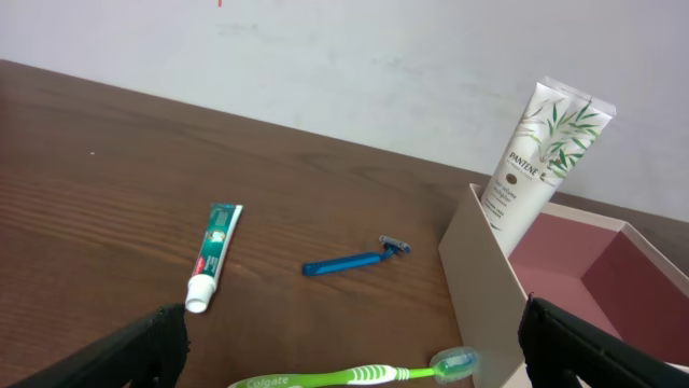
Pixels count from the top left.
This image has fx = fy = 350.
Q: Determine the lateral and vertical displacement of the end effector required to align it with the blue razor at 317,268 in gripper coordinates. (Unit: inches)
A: To line the gripper up with the blue razor at 317,268 in its own frame, it should move 1.1 inches to the left and 5.4 inches down.
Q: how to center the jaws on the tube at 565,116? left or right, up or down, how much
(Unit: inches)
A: Move the gripper 7.0 inches to the right and 0.2 inches up.
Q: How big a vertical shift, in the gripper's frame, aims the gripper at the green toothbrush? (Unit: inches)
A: 6.4 inches down in the tool frame.
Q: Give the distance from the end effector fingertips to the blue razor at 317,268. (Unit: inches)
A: The blue razor is 9.5 inches away.
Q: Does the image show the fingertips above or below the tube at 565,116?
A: In the image, the fingertips are below the tube at 565,116.
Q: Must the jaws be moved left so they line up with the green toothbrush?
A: no
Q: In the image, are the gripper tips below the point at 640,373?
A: No.
